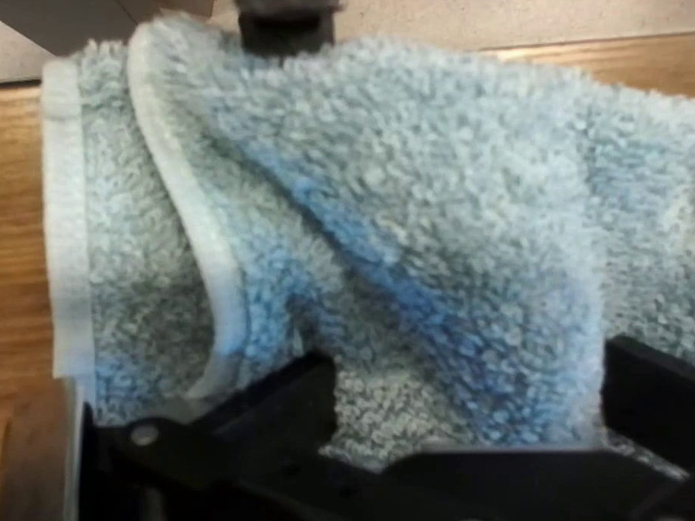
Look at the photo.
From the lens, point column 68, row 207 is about 12 centimeters away.
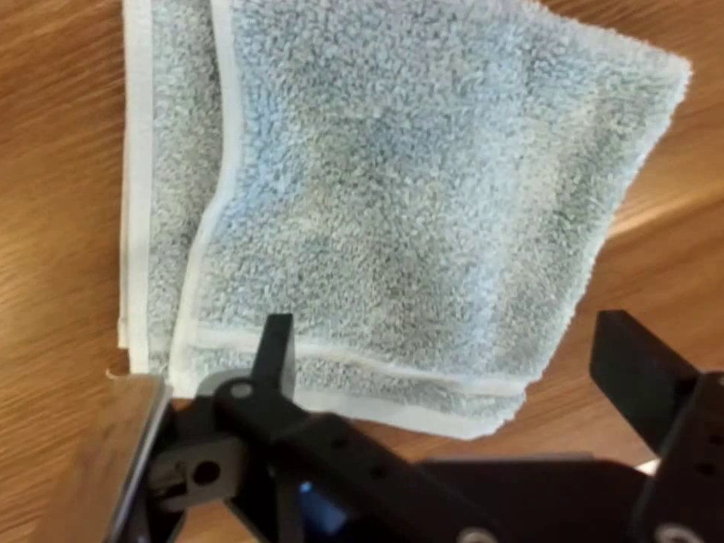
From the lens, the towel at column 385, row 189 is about 20 centimeters away.
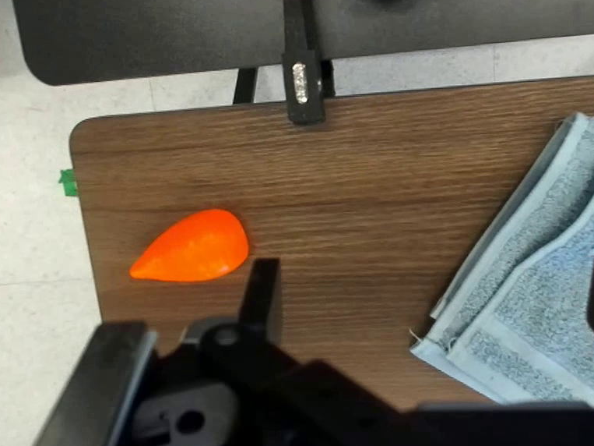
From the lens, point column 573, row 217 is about 32 centimeters away.
